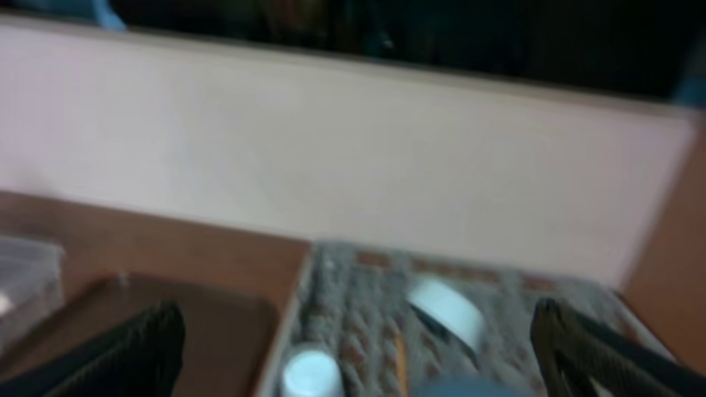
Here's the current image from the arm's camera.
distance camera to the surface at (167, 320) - 87mm
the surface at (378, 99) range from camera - 667mm
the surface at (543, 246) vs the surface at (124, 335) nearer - The surface at (124, 335)
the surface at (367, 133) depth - 695mm
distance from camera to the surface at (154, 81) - 694mm
